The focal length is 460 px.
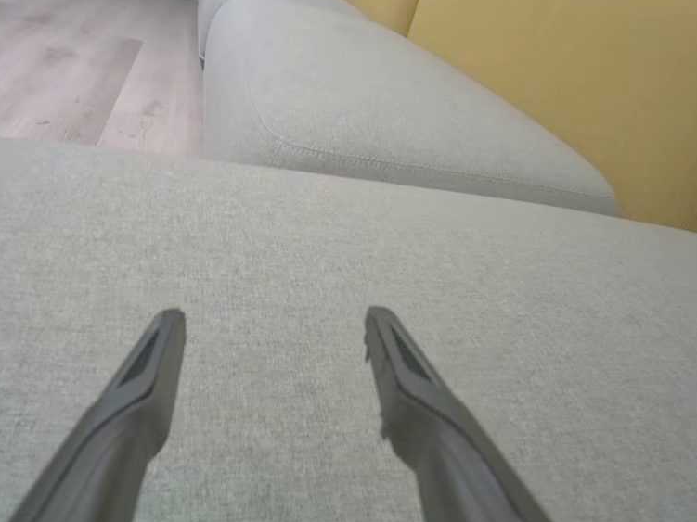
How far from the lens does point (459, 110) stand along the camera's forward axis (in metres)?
0.71

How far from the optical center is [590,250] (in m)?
0.37

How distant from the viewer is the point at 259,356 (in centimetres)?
17.8

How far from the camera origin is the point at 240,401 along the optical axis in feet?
0.52

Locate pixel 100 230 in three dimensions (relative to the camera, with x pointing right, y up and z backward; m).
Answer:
(-0.125, 0.016, -0.215)

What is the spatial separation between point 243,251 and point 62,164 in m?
0.14

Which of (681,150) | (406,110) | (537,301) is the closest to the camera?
(537,301)

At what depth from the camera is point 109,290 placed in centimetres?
18.2

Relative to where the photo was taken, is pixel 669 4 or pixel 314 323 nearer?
pixel 314 323

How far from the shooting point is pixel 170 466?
0.433 ft

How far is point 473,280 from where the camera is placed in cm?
27.3

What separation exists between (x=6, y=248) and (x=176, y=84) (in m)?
1.61

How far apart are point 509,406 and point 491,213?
0.709 feet

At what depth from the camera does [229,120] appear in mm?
647

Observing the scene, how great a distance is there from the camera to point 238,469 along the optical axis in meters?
0.14

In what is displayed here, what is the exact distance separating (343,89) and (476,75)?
62.0 cm

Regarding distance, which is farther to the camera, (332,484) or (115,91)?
(115,91)

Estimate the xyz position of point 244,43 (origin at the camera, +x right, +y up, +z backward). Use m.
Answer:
(-0.196, 0.413, -0.857)

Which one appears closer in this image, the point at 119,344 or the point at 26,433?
the point at 26,433

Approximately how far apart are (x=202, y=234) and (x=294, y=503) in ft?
0.49

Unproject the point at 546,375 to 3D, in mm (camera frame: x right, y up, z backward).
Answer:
(90, -54, -222)

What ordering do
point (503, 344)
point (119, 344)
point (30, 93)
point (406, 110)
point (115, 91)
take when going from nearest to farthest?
point (119, 344)
point (503, 344)
point (406, 110)
point (30, 93)
point (115, 91)

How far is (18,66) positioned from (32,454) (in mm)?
1726
